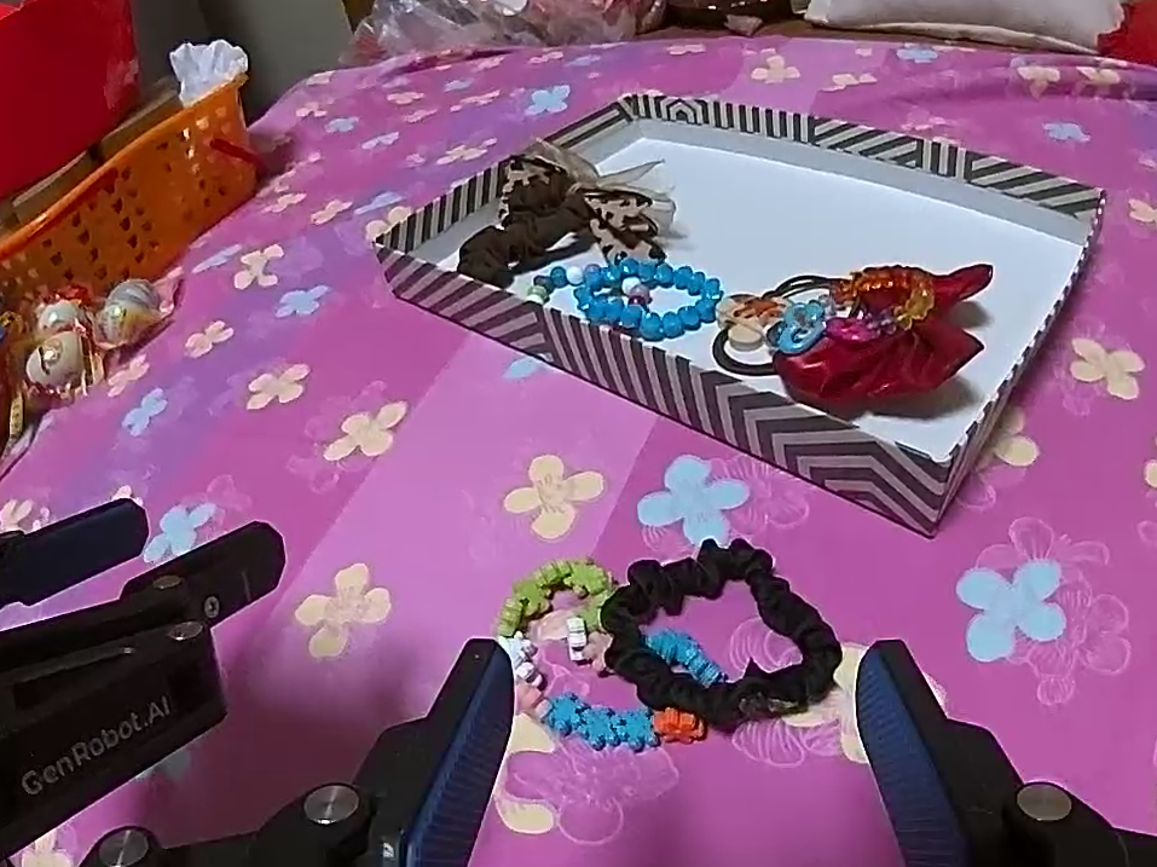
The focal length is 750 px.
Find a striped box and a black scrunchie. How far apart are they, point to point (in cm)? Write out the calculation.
Striped box: at (904, 485), depth ≈ 22.8 cm
Black scrunchie: at (655, 589), depth ≈ 22.7 cm
Difference across the image ≈ 8.5 cm
Depth difference = 22.8 − 22.7 = 0.1 cm
Total distance = √(difference across the image² + depth difference²) = √(8.5² + 0.1²) = 8.5 cm
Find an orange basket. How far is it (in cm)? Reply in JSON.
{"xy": [125, 223], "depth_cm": 48.4}
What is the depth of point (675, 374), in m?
0.270
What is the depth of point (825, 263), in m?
0.358
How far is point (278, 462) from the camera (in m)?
0.319
